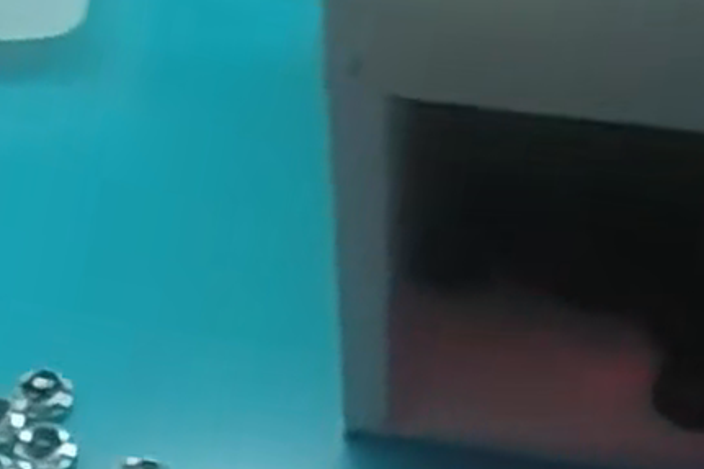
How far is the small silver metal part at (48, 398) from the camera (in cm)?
57.6
